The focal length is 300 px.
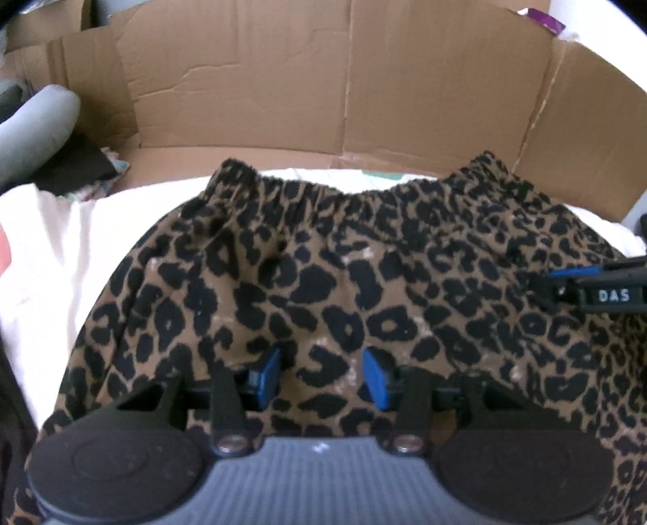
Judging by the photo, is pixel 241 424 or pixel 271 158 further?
pixel 271 158

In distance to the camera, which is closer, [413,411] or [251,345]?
[413,411]

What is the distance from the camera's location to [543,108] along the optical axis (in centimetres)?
19.4

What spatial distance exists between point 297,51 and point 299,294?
24.9 centimetres

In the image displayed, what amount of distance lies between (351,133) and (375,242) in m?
0.188

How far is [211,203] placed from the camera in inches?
7.14

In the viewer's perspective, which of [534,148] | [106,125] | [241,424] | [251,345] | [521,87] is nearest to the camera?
[241,424]

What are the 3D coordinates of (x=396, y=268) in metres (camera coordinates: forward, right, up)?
(0.156, 0.042, 0.008)

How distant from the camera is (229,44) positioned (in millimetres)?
229

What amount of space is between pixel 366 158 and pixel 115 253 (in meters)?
0.267

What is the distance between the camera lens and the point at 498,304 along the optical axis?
0.508 ft

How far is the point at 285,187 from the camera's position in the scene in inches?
7.78

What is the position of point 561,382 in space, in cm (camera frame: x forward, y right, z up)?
(12.9, 15.1, -6.2)

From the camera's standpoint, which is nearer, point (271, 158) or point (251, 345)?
point (251, 345)

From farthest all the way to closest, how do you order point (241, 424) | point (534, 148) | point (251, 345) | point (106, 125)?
point (106, 125), point (534, 148), point (251, 345), point (241, 424)

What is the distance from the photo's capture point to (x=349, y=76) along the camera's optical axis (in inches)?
9.52

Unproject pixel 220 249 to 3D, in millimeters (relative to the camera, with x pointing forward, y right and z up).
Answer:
(160, -56, 19)

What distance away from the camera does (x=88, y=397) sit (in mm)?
121

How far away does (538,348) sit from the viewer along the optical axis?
0.474ft

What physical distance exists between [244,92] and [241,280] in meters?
0.245

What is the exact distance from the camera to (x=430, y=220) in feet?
0.597

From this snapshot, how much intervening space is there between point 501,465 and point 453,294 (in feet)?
0.413

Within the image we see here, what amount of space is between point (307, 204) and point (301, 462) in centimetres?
16.7
